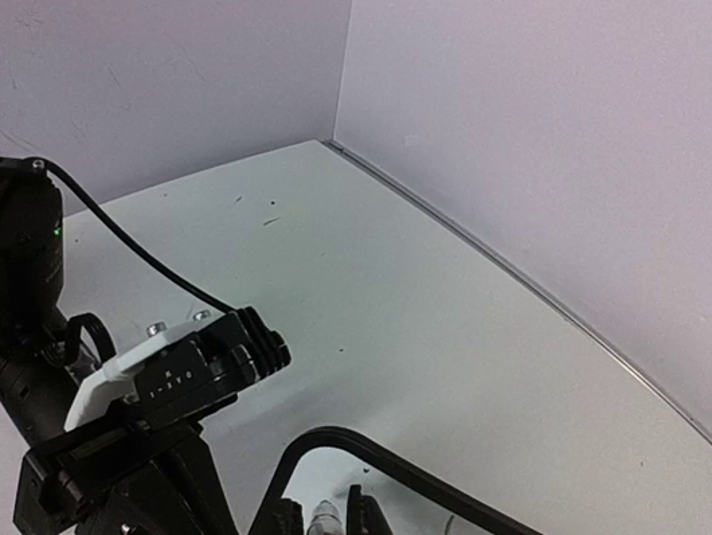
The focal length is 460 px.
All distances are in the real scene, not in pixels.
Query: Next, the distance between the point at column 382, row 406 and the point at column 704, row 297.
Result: Around 361 mm
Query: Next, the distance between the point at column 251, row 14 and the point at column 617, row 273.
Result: Around 561 mm
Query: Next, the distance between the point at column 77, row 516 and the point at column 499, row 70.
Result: Around 574 mm
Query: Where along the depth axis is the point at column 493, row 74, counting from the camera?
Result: Around 516 mm
